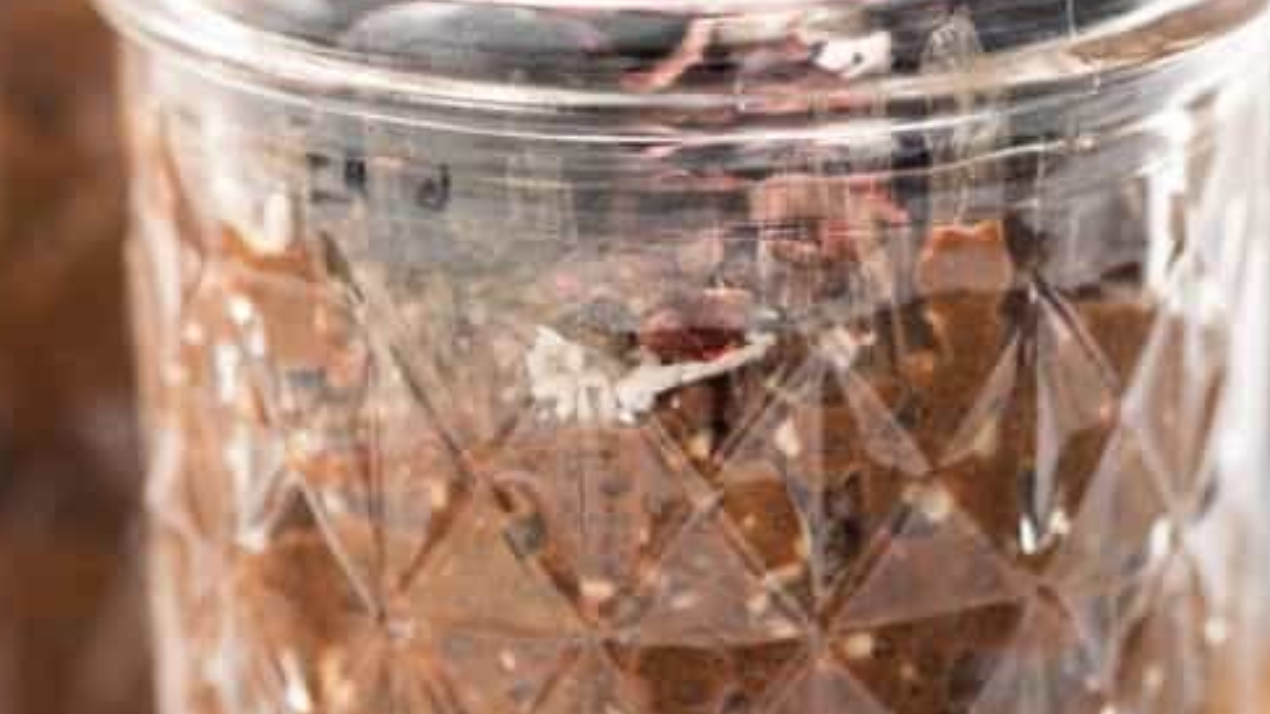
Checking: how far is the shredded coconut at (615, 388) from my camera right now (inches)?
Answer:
I'd estimate 14.2 inches.
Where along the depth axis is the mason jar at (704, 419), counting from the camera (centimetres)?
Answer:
36.1 centimetres.
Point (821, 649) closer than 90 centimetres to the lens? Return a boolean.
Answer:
True
